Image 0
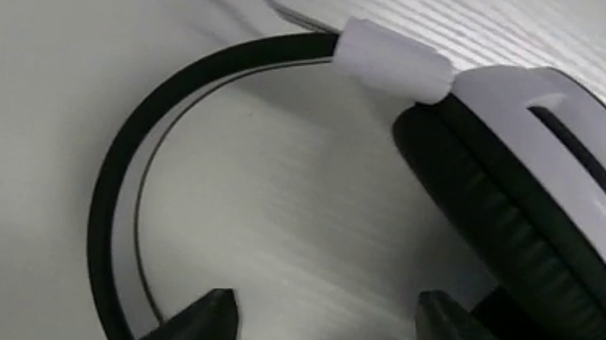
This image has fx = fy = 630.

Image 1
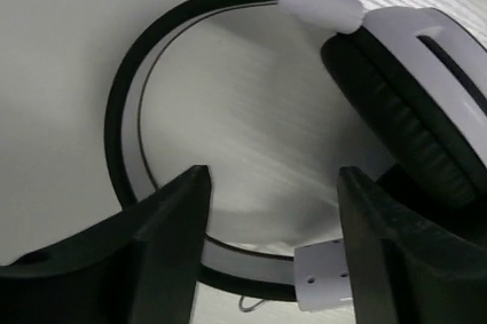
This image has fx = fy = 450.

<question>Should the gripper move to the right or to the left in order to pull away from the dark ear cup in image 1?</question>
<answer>left</answer>
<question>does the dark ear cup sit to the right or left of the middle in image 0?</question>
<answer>right</answer>
